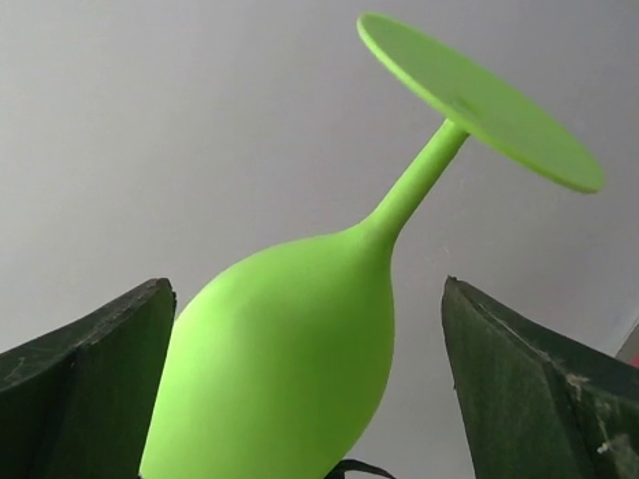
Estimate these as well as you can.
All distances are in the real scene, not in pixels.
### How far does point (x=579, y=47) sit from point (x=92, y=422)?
76.1 cm

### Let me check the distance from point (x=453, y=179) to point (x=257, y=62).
30.3 cm

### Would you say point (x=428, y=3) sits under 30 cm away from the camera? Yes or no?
no

